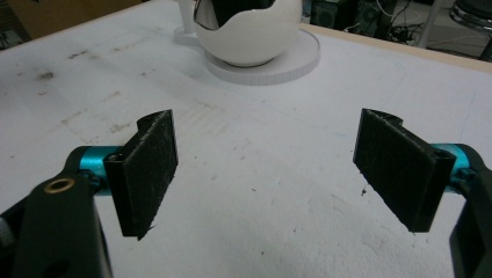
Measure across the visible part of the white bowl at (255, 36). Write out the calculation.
True size: about 11.8 cm
Edge pixels: (196, 33), (296, 33)
Size in pixels = 296 - 196 = 100 px
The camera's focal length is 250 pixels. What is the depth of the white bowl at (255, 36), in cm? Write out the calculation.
Depth = focal length * true size / size in pixels = 250 * 11.8 / 100 = 29.5 cm
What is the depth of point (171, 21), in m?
0.51
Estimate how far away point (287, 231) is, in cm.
17.9
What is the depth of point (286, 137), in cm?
24.6
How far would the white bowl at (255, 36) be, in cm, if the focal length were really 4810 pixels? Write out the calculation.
Depth = focal length * true size / size in pixels = 4810 * 11.8 / 100 = 567.6 cm
